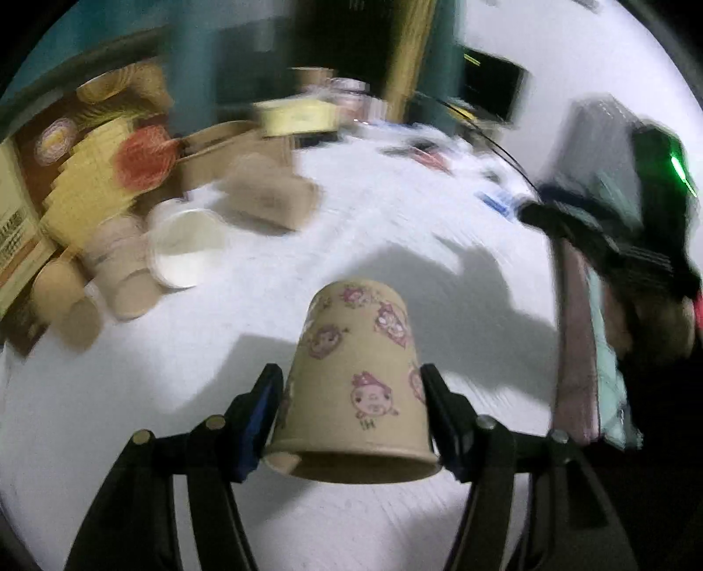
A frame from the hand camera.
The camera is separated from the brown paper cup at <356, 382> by 7.9cm.
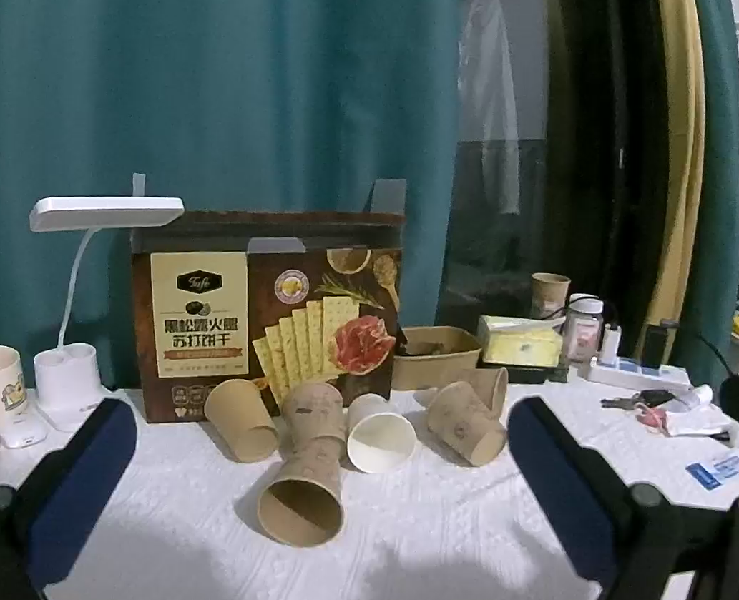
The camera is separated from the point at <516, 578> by 30.5cm.
